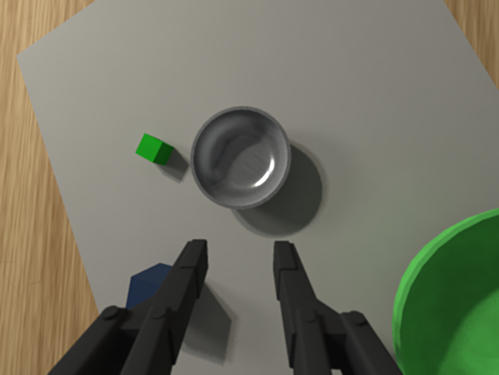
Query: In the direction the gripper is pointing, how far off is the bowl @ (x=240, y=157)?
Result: 11.5 cm more.
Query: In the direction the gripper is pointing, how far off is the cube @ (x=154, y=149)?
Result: 11.5 cm more.
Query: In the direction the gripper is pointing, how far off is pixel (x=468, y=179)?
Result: 7.8 cm more.
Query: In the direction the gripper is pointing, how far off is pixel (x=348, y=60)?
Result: 13.1 cm more.
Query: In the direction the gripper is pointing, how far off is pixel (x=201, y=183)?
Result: 9.0 cm more.
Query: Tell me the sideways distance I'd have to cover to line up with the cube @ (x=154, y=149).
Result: Something like 8.8 cm to the left.
